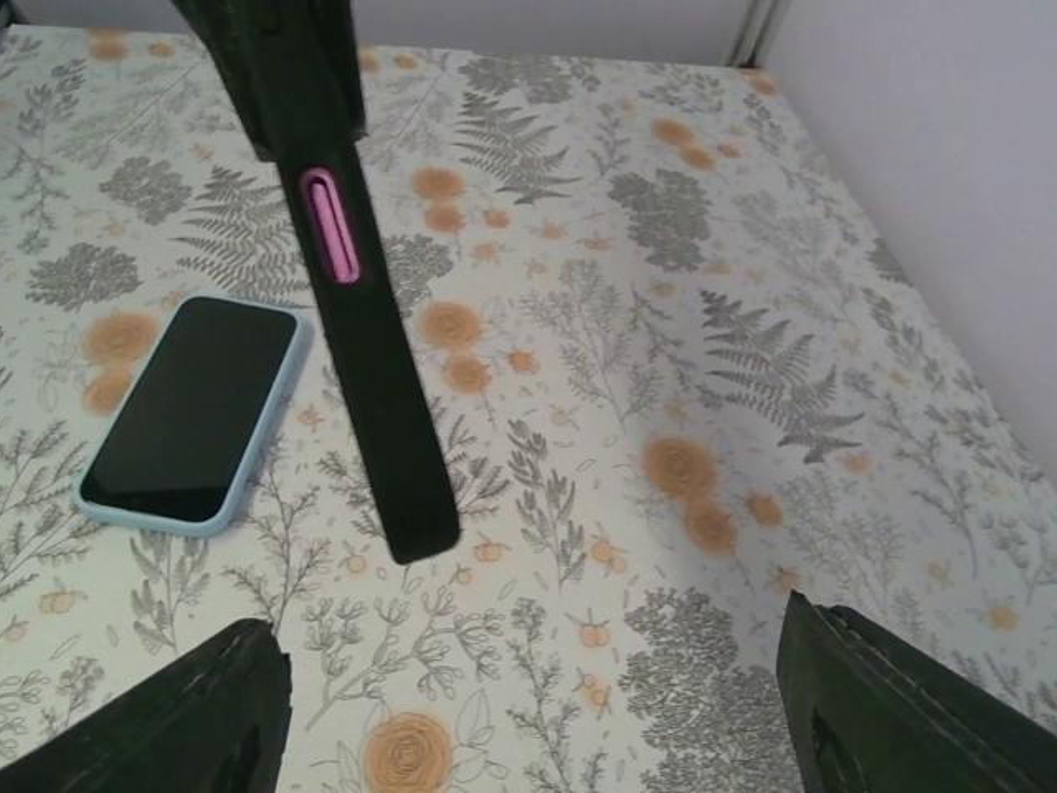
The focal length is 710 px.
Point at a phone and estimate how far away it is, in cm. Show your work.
Pixel: (184, 438)
Edges: (131, 387), (260, 446)
Span in pixels = √((260 − 131)² + (446 − 387)²) = 142 px
True span ≈ 8.0 cm
Distance = focal length × true span ÷ span in pixels = 710 × 8.0 ÷ 142 = 40.0 cm
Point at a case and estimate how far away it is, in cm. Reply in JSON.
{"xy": [116, 516], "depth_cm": 34.6}
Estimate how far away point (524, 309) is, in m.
0.48
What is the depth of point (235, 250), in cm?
47.3
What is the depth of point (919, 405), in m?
0.49
